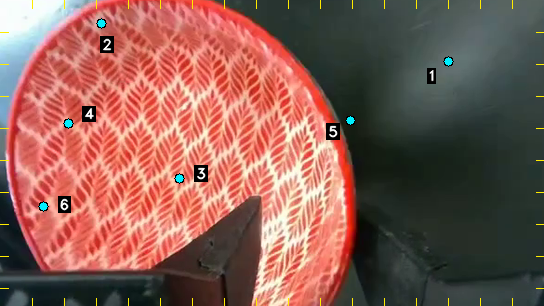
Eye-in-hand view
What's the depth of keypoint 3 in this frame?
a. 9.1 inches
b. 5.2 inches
b. 5.2 inches

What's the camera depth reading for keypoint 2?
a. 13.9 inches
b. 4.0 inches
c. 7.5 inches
b. 4.0 inches

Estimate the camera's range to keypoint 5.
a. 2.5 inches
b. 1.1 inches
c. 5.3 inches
c. 5.3 inches

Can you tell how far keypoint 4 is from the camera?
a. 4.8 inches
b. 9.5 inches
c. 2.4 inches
a. 4.8 inches

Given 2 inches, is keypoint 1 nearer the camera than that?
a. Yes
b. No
b. No

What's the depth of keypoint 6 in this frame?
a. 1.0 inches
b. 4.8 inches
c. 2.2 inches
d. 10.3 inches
b. 4.8 inches

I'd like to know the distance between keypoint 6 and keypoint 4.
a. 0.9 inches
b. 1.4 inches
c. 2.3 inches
b. 1.4 inches

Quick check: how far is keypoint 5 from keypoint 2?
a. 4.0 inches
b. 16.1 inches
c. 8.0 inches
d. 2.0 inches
a. 4.0 inches

